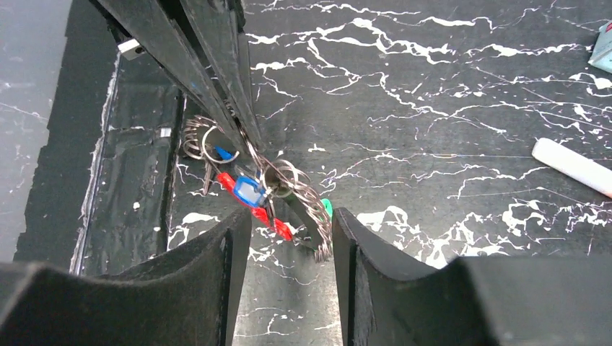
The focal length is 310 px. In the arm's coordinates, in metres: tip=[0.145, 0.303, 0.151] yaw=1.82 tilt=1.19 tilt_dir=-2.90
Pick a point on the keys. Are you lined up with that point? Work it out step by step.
Keys: pixel (247, 190)
Spot straight below the gripper: (289, 244)
Offset right in the picture ≈ -0.026 m
Offset up in the picture ≈ 0.022 m
Picture right, in the arm's axes = (cos(yaw), sin(yaw)) = (cos(1.82), sin(1.82)) = (-0.247, 0.969)
Picture up, in the arm's axes = (-sin(yaw), cos(yaw)) = (-0.969, -0.247)
Move = offset right × picture right + offset up × picture up = -0.026 × (-0.247, 0.969) + 0.022 × (-0.969, -0.247) = (-0.015, -0.031) m
Target = tip + move = (0.145, 0.303) + (-0.015, -0.031) = (0.130, 0.272) m
Length of the move = √((-0.015)² + (-0.031)²) = 0.034 m
Lined up (within 0.02 m)? 0.034 ≥ 0.02, so no
